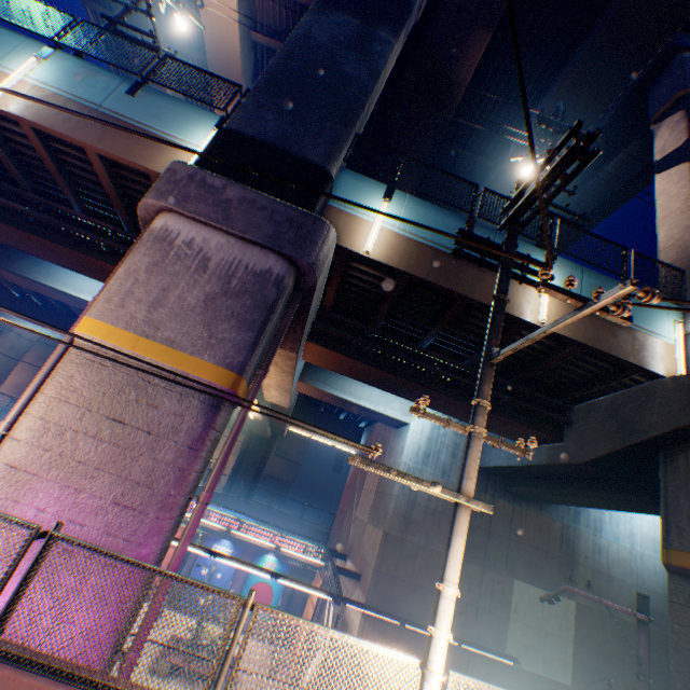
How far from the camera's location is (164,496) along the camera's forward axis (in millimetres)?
5801

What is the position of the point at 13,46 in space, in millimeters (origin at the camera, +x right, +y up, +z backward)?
(-8904, 8006, -9266)

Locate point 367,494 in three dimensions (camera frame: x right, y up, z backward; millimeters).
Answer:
(1255, -8480, -19594)

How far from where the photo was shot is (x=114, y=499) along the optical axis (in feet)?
18.5

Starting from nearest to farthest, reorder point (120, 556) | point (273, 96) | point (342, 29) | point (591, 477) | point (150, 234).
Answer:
point (120, 556) < point (150, 234) < point (273, 96) < point (342, 29) < point (591, 477)

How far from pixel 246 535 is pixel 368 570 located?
552 centimetres

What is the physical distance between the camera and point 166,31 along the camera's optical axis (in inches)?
811

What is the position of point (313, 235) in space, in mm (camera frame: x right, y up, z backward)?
(-733, 2523, -7953)

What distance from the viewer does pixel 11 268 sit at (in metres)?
16.0

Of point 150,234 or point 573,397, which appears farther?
point 573,397

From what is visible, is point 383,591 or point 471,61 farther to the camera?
point 471,61

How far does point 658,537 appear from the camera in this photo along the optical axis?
17.0m

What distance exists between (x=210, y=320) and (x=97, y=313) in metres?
2.07

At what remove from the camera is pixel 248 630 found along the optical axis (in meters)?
4.04

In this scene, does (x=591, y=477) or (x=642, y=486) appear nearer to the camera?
(x=642, y=486)

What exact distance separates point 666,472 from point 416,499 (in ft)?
30.2

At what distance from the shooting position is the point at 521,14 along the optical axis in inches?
631

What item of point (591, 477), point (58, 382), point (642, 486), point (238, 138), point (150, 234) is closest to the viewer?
point (58, 382)

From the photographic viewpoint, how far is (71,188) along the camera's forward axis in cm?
1073

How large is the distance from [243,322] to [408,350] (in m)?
6.71

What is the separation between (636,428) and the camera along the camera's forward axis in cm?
952

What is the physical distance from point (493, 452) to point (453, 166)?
19010 mm

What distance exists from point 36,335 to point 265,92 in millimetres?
57418
